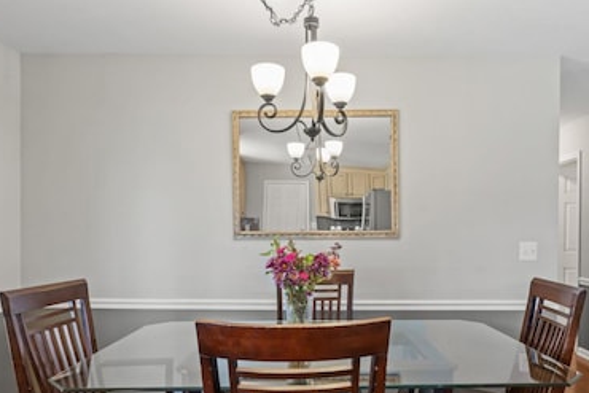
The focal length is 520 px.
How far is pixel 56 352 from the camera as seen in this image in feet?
6.85

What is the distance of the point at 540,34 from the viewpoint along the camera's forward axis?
292 cm

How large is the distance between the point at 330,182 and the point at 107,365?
1763 mm

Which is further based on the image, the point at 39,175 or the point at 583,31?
the point at 39,175

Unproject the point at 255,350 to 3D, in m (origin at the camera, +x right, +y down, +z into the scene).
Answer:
(-0.09, 0.36, 1.22)

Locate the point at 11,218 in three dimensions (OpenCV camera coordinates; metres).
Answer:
(-1.73, 0.15, 3.38)

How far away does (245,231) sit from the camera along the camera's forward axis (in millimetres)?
3342

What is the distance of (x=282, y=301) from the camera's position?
9.84ft

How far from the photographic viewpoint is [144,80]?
347cm

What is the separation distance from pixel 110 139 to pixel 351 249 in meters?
1.68

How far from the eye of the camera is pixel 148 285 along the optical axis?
11.1 feet

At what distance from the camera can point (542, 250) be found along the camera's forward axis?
10.5ft

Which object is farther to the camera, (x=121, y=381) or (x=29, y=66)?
(x=29, y=66)

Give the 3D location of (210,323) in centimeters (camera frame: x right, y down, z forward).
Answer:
(-19, 30, 123)

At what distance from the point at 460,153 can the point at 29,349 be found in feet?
8.42

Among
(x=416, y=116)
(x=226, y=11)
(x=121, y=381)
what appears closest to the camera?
(x=121, y=381)

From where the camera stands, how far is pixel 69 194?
3.45 m

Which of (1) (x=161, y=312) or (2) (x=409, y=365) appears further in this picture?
(1) (x=161, y=312)

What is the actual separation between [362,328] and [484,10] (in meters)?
2.07

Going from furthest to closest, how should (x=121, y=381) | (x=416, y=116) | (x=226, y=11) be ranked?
(x=416, y=116), (x=226, y=11), (x=121, y=381)

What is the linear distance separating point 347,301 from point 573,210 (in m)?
3.34

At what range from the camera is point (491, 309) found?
3.20 m

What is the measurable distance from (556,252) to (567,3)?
147cm
